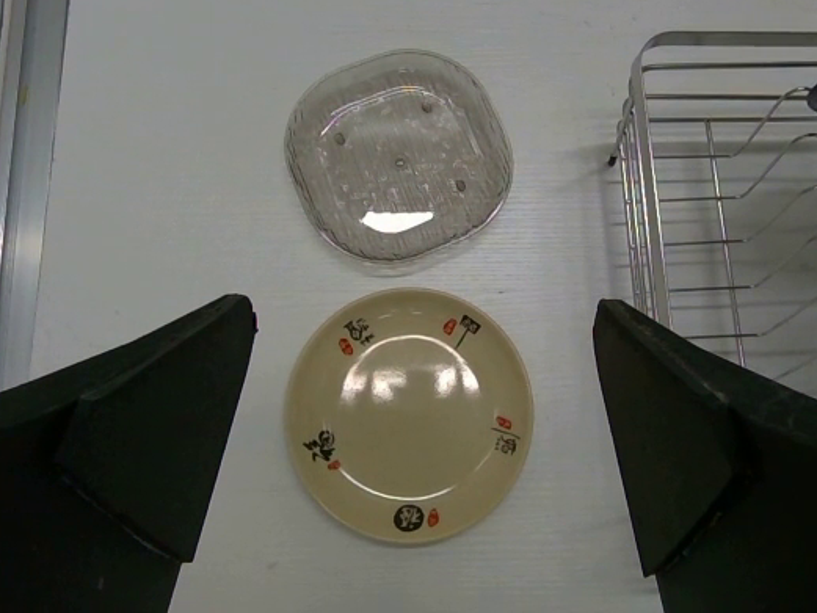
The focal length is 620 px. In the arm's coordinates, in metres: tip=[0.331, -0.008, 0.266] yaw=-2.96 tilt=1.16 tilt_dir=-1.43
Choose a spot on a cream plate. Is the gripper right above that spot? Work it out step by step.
Cream plate: at (410, 400)
Spot straight below the gripper: (406, 377)
Gap right in the picture ≈ 0.003 m
Gap up in the picture ≈ -0.014 m
Picture right, in the arm's axes = (cos(yaw), sin(yaw)) = (cos(-2.96), sin(-2.96)) = (-0.984, -0.181)
Picture up, in the arm's axes = (-sin(yaw), cos(yaw)) = (0.181, -0.984)
Move = gap right × picture right + gap up × picture up = 0.003 × (-0.984, -0.181) + (-0.014) × (0.181, -0.984) = (-0.005, 0.013) m
Goal = tip + move = (0.331, -0.008) + (-0.005, 0.013) = (0.326, 0.005) m
Length of the move = √((-0.005)² + 0.013²) = 0.014 m
Lined up (within 0.02 m)? 0.014 < 0.02, so yes
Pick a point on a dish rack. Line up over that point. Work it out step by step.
Dish rack: at (792, 248)
Spot straight below the gripper: (406, 377)
Gap right in the picture ≈ 0.268 m
Gap up in the picture ≈ 0.089 m
Picture right, in the arm's axes = (cos(yaw), sin(yaw)) = (cos(-2.96), sin(-2.96)) = (-0.984, -0.181)
Picture up, in the arm's axes = (-sin(yaw), cos(yaw)) = (0.181, -0.984)
Move = gap right × picture right + gap up × picture up = 0.268 × (-0.984, -0.181) + 0.089 × (0.181, -0.984) = (-0.248, -0.136) m
Goal = tip + move = (0.331, -0.008) + (-0.248, -0.136) = (0.083, -0.144) m
Length of the move = √((-0.248)² + (-0.136)²) = 0.283 m
Already lined up (within 0.02 m)? 0.283 ≥ 0.02, so no
